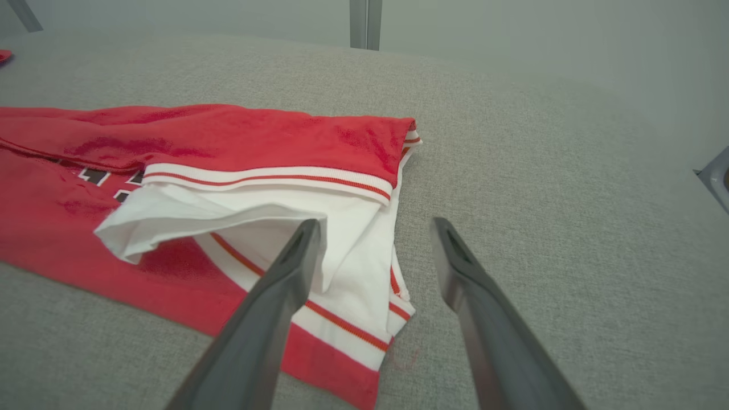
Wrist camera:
The depth of point (439, 154) is 224 millimetres.
Comparing point (209, 186) and point (334, 68), the smaller distance from the camera belongs to point (209, 186).
From the viewpoint of this photo, point (598, 372) is 138 millimetres away.
The z-distance from the camera to point (574, 302) is 157 millimetres.
Point (287, 197) appears at a camera distance of 172 millimetres.
The distance between the camera and point (160, 206) comes out to 145 millimetres.
The distance from point (287, 197) to point (334, 68) is 205 millimetres.
